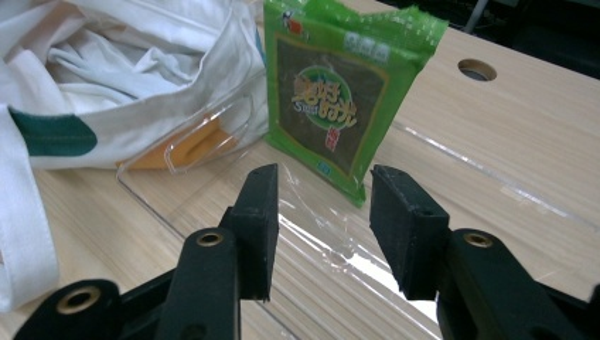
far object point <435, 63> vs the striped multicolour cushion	Can't see any striped multicolour cushion
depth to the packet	21 cm
